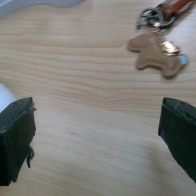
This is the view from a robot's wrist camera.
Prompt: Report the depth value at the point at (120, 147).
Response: 13 cm

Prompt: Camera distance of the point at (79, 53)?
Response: 18 cm

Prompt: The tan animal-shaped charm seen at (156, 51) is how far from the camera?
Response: 17 cm

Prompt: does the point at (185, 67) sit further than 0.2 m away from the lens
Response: no

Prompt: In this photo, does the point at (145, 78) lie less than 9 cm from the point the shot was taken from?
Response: no

